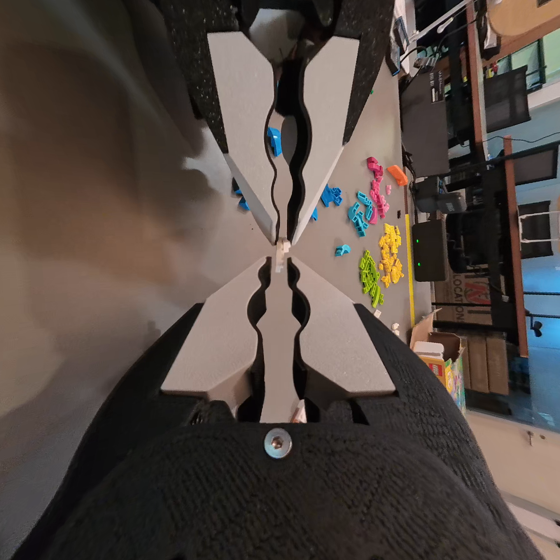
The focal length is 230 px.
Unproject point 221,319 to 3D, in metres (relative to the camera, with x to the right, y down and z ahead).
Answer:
(-0.022, 0.015, 0.088)

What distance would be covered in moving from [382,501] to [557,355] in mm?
4167

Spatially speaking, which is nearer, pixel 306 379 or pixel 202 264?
pixel 306 379

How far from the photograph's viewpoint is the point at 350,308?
9.3 centimetres

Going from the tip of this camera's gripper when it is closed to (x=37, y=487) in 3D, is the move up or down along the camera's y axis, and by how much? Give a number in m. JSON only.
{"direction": "down", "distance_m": 0.104}

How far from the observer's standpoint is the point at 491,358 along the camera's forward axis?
3046mm

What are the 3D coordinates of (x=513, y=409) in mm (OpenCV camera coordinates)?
(2897, 1603, 2918)

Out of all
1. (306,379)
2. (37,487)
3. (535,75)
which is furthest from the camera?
(535,75)

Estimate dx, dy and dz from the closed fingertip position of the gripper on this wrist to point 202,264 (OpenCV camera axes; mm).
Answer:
(-54, 3, 10)

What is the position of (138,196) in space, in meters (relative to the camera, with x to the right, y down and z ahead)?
(-0.082, -0.049, 0.136)

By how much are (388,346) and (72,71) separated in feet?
0.634

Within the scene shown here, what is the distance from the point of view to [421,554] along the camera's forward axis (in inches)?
1.46

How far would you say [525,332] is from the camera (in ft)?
4.103

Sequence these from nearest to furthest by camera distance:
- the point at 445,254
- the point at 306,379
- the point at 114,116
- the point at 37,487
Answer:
the point at 306,379
the point at 37,487
the point at 114,116
the point at 445,254

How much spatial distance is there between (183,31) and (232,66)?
19mm

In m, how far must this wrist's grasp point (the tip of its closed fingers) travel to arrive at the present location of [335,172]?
0.203

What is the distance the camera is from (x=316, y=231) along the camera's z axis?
0.262 metres

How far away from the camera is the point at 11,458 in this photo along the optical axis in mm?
97

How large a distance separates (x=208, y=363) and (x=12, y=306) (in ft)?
0.319

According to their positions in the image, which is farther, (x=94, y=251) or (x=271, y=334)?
(x=271, y=334)

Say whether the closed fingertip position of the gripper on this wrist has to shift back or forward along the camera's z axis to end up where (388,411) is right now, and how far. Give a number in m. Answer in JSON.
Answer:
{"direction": "back", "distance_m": 0.094}

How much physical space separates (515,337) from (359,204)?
164.3cm

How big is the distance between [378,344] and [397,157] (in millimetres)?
523

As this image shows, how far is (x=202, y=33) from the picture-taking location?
8.8cm

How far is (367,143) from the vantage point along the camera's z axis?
14.69 inches

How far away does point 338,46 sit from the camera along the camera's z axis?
10.0 cm
